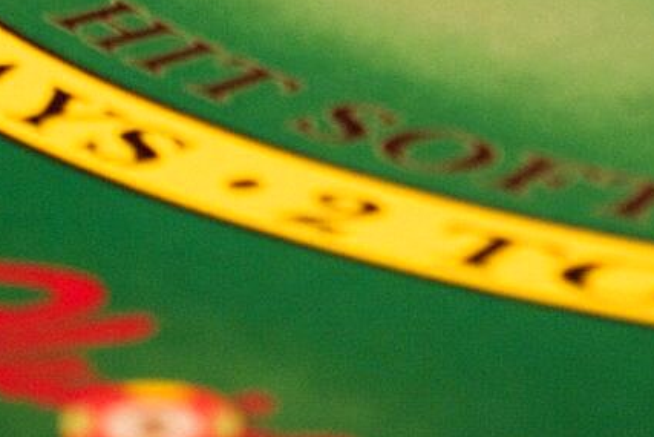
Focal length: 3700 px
Could you tell me how far apart the casino chip on felt at (149,427) and pixel (201,241) really are? Use cm. No need to be exact. Use a full sentence.
Measured point to point, the casino chip on felt at (149,427) and pixel (201,241) are 8 centimetres apart.
Could you estimate how far the casino chip on felt at (149,427) is from the camera? Use cm. No need to be exact. Use a full sentence.
In this image, the depth of the casino chip on felt at (149,427) is roughly 76 centimetres.
Given 60 centimetres, is pixel (334,213) nearer the camera than that?
no
Tell me the distance between the camera and pixel (11,204). Use cm. No need to be exact. Use a full sentence.
From the lens, pixel (11,204) is about 84 centimetres away.
